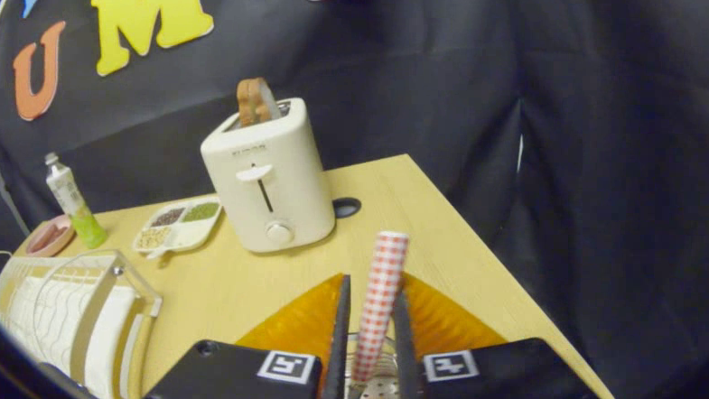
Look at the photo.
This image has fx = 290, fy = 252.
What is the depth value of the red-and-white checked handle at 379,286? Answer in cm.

12 cm

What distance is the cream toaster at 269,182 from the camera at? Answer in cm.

30 cm

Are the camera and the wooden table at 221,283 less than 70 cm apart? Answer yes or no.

yes

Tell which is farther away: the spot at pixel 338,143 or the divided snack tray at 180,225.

the spot at pixel 338,143

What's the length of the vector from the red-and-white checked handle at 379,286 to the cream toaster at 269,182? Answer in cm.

21 cm

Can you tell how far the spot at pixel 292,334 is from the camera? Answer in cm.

9 cm

